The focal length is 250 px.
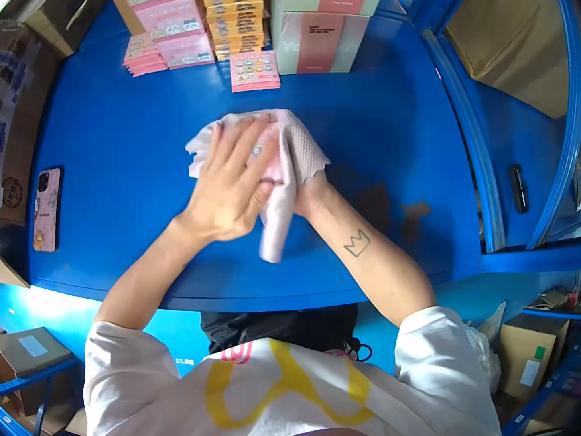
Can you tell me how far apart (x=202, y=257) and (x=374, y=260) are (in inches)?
8.77

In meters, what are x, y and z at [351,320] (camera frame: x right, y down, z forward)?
(0.162, 0.263, 0.587)

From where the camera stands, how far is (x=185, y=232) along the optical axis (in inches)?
10.93

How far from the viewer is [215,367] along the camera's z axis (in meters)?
0.348

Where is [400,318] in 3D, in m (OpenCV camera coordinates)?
(0.151, 0.135, 0.289)

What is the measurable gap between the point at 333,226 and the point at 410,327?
16.9 centimetres

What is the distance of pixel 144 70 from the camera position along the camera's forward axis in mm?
336

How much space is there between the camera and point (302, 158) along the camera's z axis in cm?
26.8

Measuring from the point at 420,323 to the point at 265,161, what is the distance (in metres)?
0.280

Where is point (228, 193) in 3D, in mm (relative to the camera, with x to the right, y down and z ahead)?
(-70, -27, 274)

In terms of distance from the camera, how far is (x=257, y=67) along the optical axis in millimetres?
348

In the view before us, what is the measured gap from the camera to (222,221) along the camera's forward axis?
275 millimetres

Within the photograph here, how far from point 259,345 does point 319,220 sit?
27.3 cm

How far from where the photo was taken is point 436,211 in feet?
1.186

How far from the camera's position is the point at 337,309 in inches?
22.17

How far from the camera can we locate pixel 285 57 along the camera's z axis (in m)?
0.331

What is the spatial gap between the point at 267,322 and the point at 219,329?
0.369 ft
